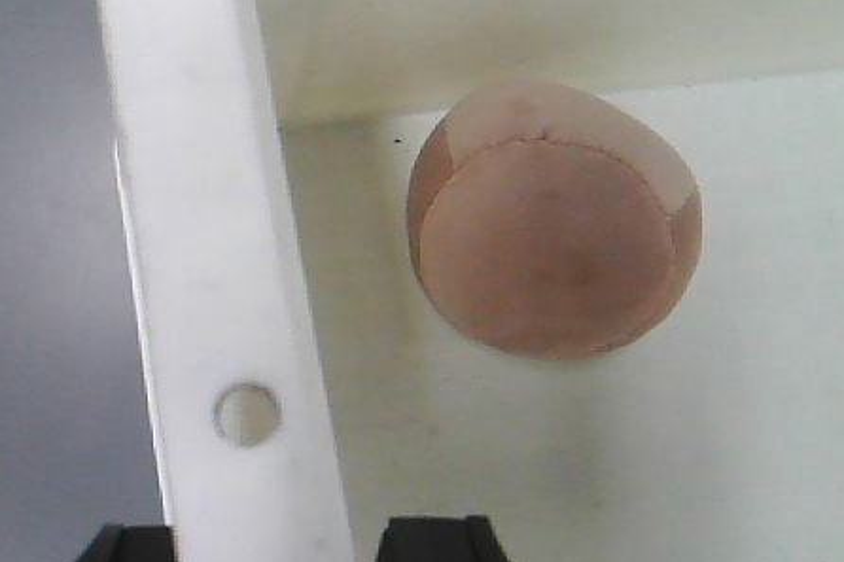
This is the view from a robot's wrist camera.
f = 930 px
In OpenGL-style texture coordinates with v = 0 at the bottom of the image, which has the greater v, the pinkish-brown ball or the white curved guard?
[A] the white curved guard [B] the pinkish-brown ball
B

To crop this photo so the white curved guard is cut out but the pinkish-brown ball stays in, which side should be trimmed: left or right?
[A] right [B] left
B

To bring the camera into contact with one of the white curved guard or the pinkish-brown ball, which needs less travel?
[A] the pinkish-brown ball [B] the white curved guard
B

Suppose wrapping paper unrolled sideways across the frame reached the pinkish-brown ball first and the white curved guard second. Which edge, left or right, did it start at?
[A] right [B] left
A

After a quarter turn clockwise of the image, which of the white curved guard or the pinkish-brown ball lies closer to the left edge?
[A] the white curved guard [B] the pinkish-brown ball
A

